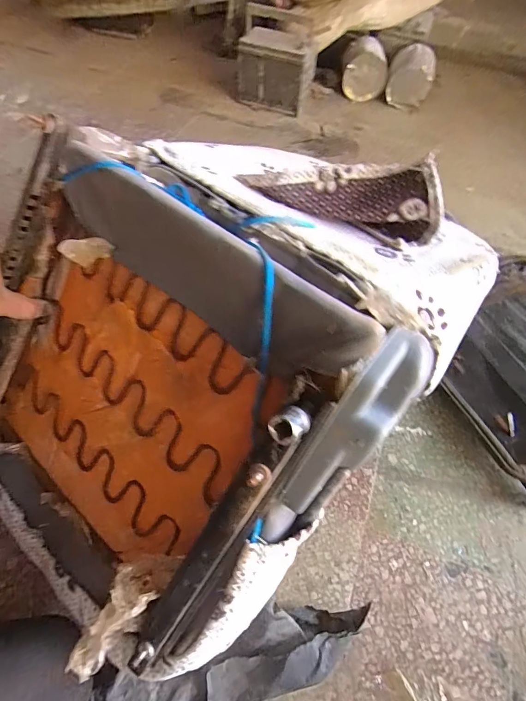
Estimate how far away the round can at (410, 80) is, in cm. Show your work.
Edges: (411, 44), (411, 108)
Real span ~ 23.0 cm
Span in the image = 108 - 44 = 64 px
Focal length ~ 370 px
Distance = focal length * real span / span in the image = 370 * 23.0 / 64 = 133.0 cm
